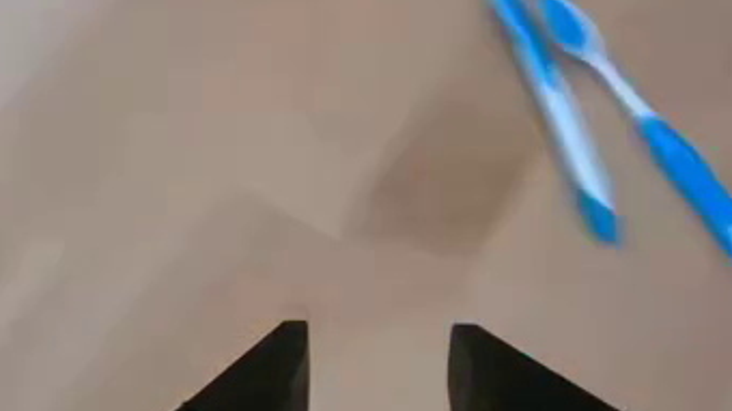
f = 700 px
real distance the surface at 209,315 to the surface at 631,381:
14.3 cm
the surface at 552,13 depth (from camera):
29.5 cm
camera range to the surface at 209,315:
23.8 cm
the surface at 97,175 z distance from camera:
25.9 cm
